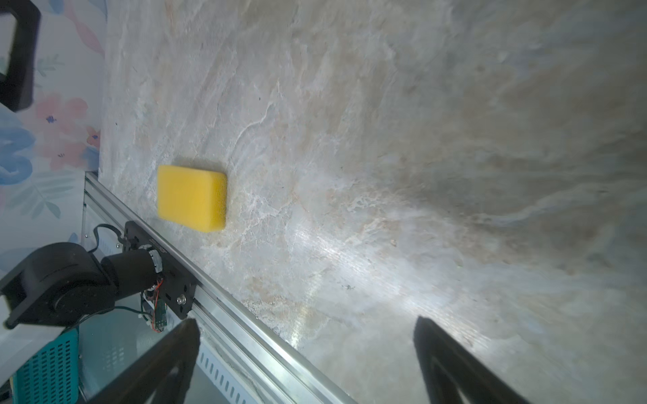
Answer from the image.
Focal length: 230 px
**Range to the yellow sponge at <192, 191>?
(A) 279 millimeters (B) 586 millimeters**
A

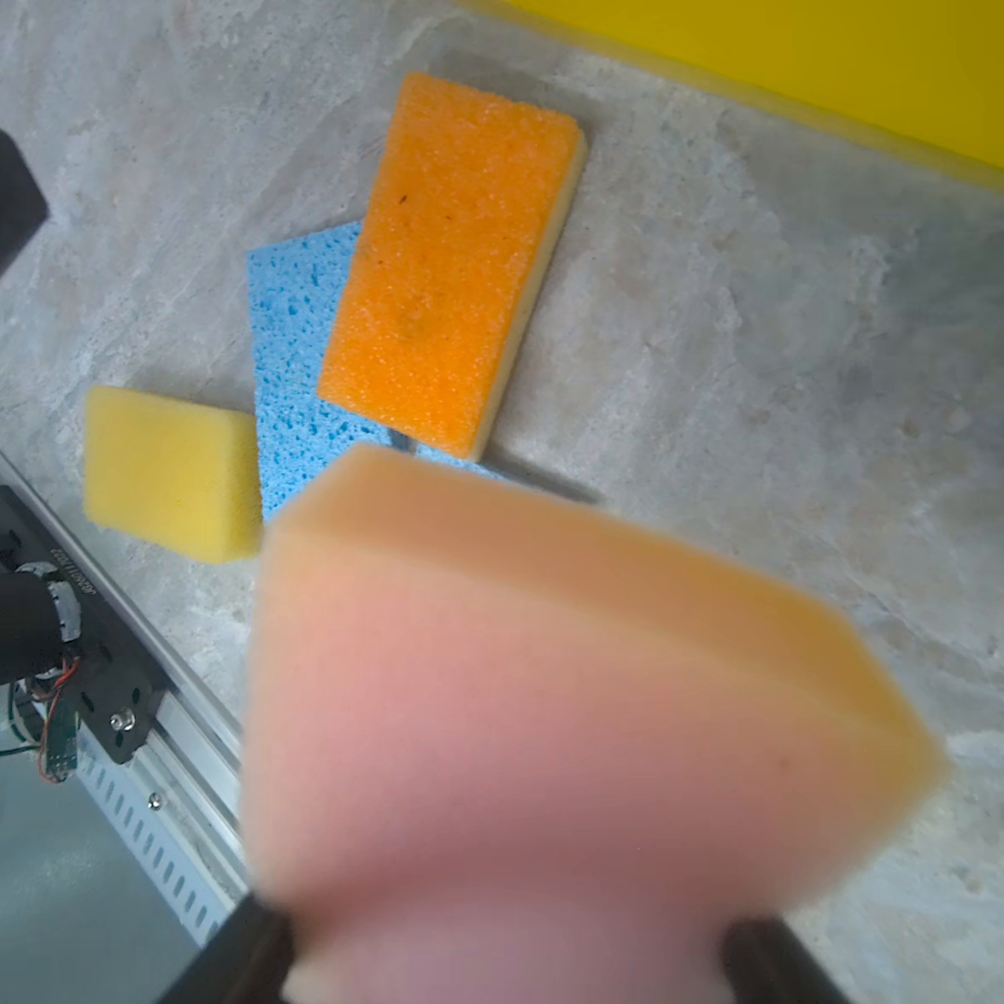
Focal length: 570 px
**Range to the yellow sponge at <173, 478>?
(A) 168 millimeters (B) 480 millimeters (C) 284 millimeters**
C

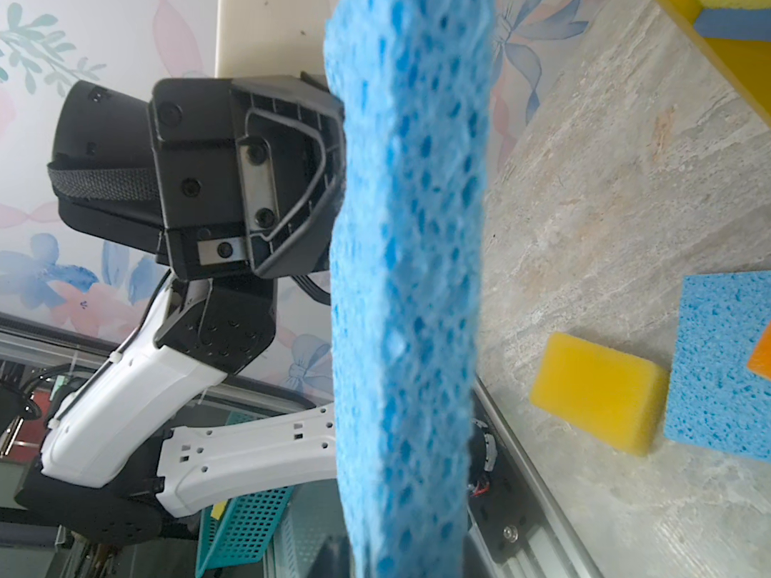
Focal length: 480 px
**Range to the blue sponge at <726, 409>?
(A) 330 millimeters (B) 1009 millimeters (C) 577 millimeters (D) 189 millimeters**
A

